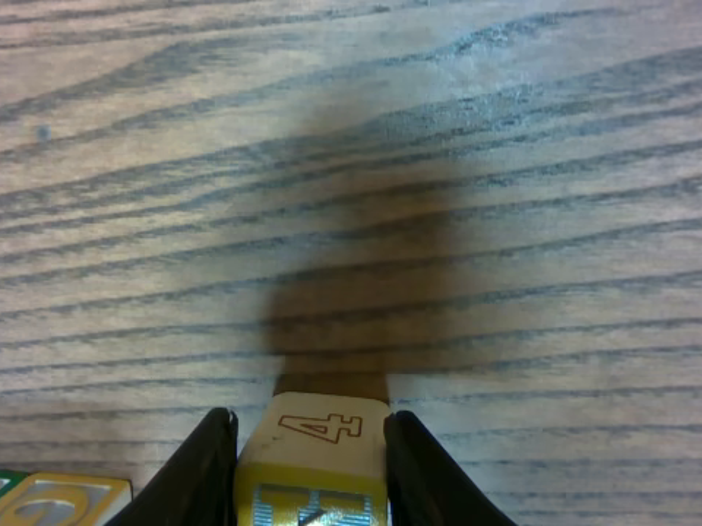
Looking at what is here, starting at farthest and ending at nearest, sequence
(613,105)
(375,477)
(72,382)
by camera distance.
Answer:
(72,382) → (613,105) → (375,477)

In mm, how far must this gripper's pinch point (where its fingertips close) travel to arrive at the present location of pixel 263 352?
30

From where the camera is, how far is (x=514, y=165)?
0.342 feet

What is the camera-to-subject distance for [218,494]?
0.205ft

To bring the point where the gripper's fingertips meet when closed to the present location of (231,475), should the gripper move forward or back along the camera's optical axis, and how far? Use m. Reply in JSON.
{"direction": "back", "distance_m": 0.028}

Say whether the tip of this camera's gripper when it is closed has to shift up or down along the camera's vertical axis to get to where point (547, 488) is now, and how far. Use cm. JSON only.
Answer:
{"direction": "down", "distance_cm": 2.0}

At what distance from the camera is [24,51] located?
0.110m

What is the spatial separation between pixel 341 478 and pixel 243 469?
0.055ft

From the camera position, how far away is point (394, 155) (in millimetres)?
106

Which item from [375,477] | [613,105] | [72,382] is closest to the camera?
[375,477]

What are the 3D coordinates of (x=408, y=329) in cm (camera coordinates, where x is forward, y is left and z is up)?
(11.2, -1.3, -1.6)

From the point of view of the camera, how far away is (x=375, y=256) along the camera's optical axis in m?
0.110

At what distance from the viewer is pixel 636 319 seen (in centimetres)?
10.7

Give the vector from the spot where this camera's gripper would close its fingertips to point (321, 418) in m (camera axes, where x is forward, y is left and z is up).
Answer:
(0.002, 0.001, 0.003)

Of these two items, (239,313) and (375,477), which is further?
(239,313)

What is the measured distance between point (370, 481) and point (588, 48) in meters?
0.094

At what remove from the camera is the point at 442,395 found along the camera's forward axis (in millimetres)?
114

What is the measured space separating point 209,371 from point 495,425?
71 mm

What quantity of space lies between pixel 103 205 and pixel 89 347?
0.124 feet

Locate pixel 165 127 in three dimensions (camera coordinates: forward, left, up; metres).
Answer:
(0.110, 0.044, 0.032)

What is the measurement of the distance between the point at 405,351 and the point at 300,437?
0.036m

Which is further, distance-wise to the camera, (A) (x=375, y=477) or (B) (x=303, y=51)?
(B) (x=303, y=51)

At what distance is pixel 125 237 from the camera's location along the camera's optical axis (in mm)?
115

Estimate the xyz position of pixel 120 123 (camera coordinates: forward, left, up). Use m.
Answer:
(0.111, 0.055, 0.034)

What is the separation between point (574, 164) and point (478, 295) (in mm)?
35

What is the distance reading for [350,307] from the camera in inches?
4.44
